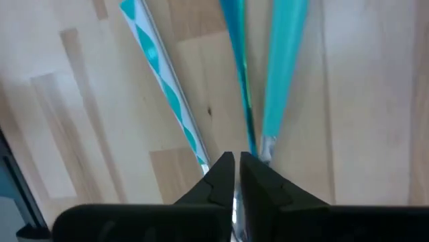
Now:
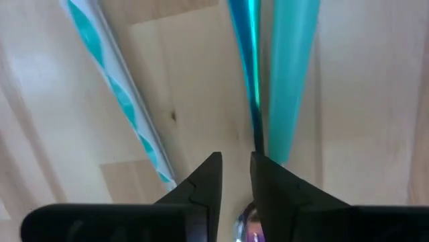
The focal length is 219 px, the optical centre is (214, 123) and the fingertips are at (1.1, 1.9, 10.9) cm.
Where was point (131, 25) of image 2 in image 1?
[178, 42]
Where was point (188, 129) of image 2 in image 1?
[220, 121]
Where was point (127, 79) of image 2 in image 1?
[175, 83]
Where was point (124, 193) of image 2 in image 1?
[167, 176]
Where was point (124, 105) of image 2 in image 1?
[173, 102]
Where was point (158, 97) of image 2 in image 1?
[199, 97]
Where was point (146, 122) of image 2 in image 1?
[188, 114]
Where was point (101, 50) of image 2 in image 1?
[158, 61]
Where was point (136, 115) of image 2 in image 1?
[182, 110]
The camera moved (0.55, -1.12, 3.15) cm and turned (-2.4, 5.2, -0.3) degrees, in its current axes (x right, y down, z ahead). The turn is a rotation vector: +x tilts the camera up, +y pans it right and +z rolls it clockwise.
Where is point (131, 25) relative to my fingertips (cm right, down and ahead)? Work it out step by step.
Same point in image 1: (178, 42)
Lens distortion: small
Without the rotation = (178, 42) rotated by (2.4, -5.2, 0.3) degrees = (157, 29)
Disparity in x = 157 - 131 = 26 px
Pixels from centre = 157 - 214 = -57 px
Depth = (focal length · move right - pixels from centre · move ahead) / disparity = (219 · 0.55 - (-57) · 3.15) / 26 = (120.45 - (-179.55)) / 26 = 300 / 26 = 11.5 cm
Right of the camera ≈ -4.5 cm
Down from the camera ≈ -5.2 cm
Offset = (right, down, depth) - fingertips = (-4.5, -5.2, 11.5) - (1.1, 1.9, 10.9) = (-5.6, -7.1, 0.6) cm
Between the fingers? no
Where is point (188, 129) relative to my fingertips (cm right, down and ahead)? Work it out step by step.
Same point in image 1: (220, 121)
Lens distortion: small
Without the rotation = (220, 121) rotated by (2.4, -5.2, 0.3) degrees = (200, 112)
Disparity in y = 112 - 129 = -17 px
Pixels from centre = 112 - 123 = -11 px
Depth = (focal length · move down - pixels from centre · move ahead) / disparity = (219 · (-1.12) - (-11) · 3.15) / (-17) = (-245.28 - (-34.65)) / (-17) = -210.63 / (-17) = 12.4 cm
Right of the camera = (x - centre x) · depth / focal length = (188 - 214) · 12.4 / 219 = -1.5 cm
Down from the camera = (y - centre y) · depth / focal length = (129 - 123) · 12.4 / 219 = 0.3 cm
Offset = (right, down, depth) - fingertips = (-1.5, 0.3, 12.4) - (1.1, 1.9, 10.9) = (-2.6, -1.6, 1.5) cm
Between the fingers? no
